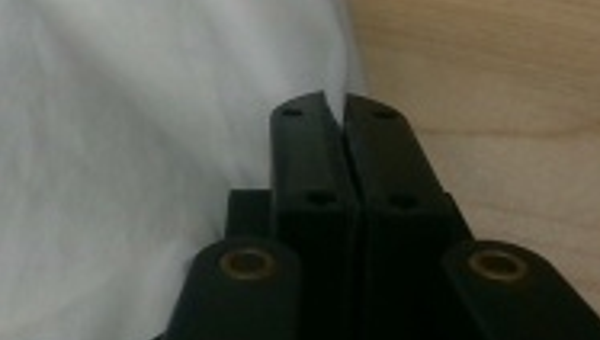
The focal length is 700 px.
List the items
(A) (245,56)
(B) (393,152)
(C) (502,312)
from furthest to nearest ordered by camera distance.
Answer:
(A) (245,56) → (B) (393,152) → (C) (502,312)

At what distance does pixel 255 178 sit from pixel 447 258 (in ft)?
0.12

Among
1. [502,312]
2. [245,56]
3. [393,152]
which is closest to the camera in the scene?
[502,312]

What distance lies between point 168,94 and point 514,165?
0.06 metres

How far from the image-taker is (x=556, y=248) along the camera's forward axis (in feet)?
0.38

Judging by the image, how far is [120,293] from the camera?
9.5cm

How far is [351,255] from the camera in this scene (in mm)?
78

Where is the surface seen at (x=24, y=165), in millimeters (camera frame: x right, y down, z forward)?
(-40, -1, 99)

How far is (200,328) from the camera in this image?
0.205 feet

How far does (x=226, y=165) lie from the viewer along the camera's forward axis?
4.02 inches

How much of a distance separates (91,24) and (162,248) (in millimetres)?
41

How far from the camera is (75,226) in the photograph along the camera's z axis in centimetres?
9.7

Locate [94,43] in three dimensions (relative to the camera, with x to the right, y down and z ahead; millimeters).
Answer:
(-34, -21, 112)

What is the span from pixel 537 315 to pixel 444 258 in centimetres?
1.1

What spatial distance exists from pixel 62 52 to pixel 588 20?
0.09 meters

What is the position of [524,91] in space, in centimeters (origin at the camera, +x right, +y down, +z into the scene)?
(3.9, -1.4, 12.4)

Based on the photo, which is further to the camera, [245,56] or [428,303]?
[245,56]

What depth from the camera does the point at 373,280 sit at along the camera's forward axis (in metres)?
0.08

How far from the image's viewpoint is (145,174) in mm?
101

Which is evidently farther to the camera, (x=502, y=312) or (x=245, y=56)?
(x=245, y=56)

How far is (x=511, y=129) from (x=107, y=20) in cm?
7.1

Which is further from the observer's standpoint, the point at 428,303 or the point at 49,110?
the point at 49,110

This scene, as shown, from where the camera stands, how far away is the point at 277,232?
7.6cm
